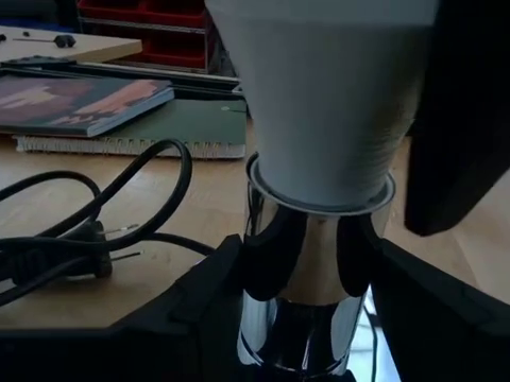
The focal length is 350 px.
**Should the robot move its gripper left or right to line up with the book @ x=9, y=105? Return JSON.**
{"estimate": "left"}

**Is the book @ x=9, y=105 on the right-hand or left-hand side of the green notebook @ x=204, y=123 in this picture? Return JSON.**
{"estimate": "left"}

